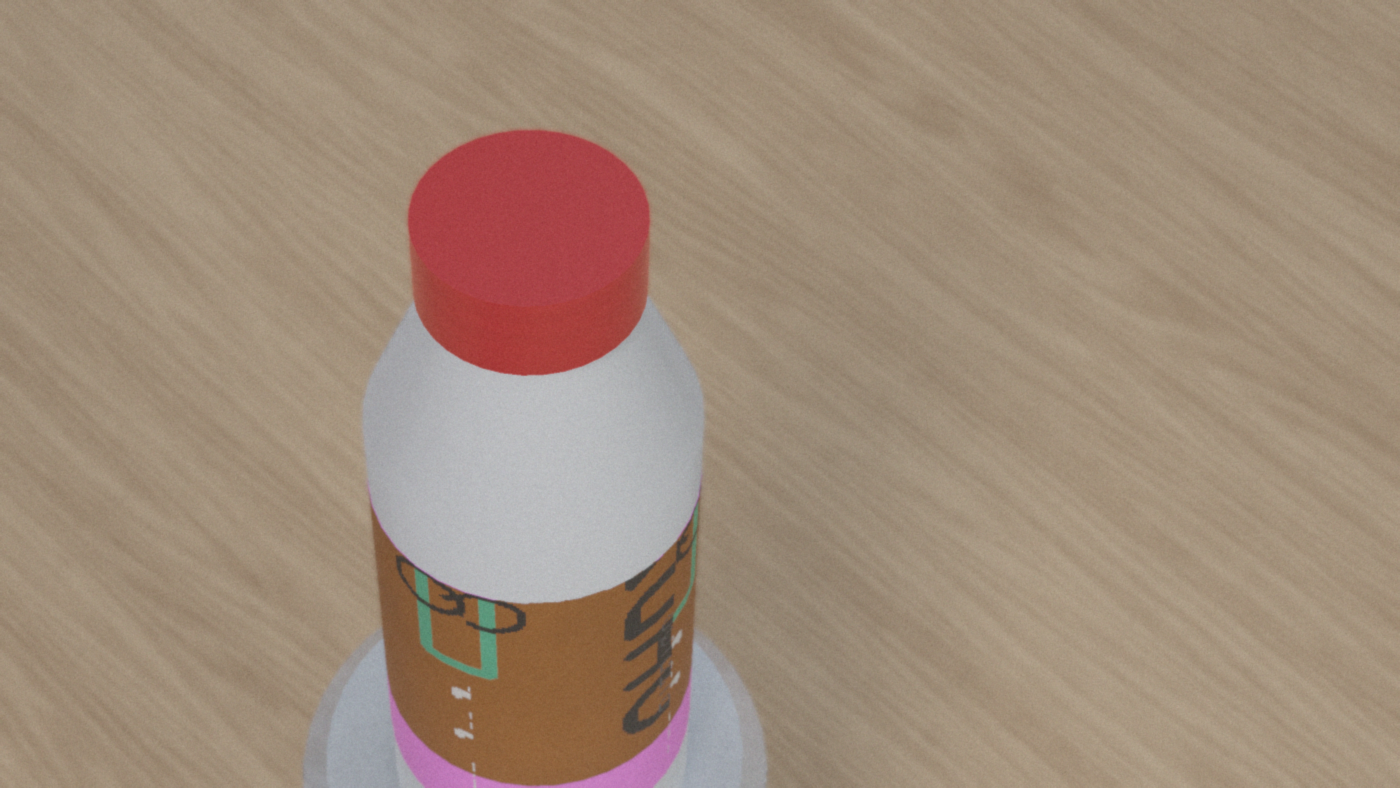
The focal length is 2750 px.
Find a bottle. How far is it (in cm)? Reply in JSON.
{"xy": [535, 480], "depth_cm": 35.0}
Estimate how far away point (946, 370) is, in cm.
77.8
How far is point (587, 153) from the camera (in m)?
0.347
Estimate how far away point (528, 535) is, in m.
0.354
